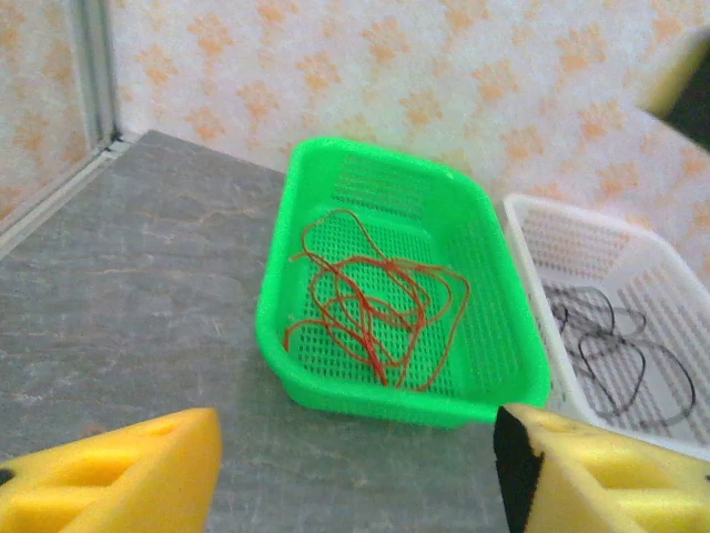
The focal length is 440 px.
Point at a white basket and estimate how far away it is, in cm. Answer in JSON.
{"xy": [563, 244], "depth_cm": 63.1}
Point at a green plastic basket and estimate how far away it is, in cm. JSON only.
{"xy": [425, 213], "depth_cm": 62.9}
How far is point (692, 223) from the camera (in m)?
0.612
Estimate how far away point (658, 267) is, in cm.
60.5
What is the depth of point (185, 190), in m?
0.575
